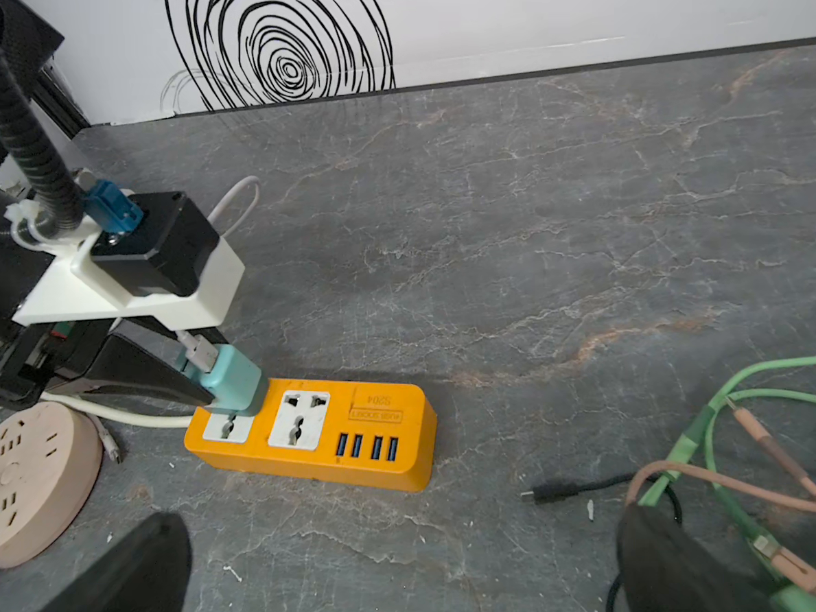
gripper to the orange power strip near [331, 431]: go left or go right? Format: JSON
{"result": "left"}
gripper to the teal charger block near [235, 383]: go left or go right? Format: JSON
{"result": "left"}
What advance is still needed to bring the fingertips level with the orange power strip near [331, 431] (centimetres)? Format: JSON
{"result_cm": 14.1}
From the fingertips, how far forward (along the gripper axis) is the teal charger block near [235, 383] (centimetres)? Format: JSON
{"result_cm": 15.5}
